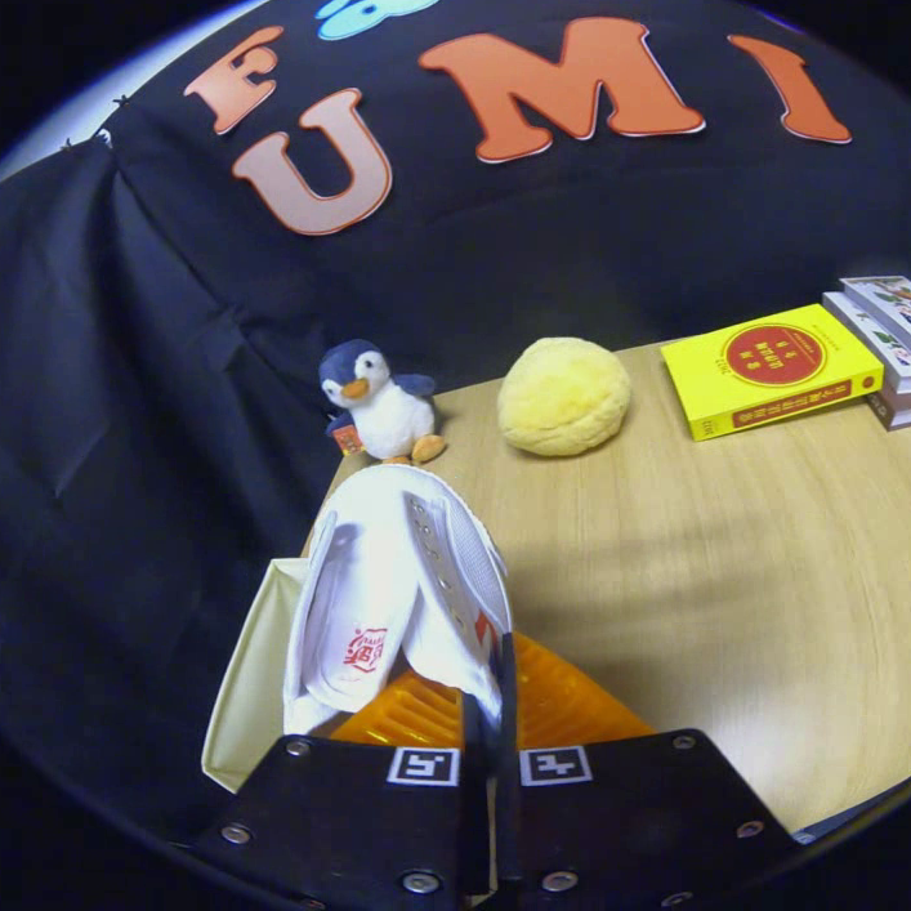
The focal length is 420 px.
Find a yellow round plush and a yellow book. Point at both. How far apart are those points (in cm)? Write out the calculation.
Yellow round plush: pixel (565, 396), depth: about 44.0 cm
Yellow book: pixel (769, 367), depth: about 40.9 cm
Difference across the image: about 25.6 cm
Depth difference = 44.0 - 40.9 = 3.1 cm
Straight-line distance = sqrt(difference across the image^2 + depth difference^2) = sqrt(25.6^2 + 3.1^2) = 25.8 cm
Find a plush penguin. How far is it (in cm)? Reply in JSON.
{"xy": [383, 402], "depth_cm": 55.4}
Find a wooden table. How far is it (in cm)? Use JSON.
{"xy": [809, 576], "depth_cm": 28.5}
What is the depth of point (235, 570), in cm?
77.2
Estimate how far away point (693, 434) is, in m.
0.438
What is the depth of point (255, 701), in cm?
24.8
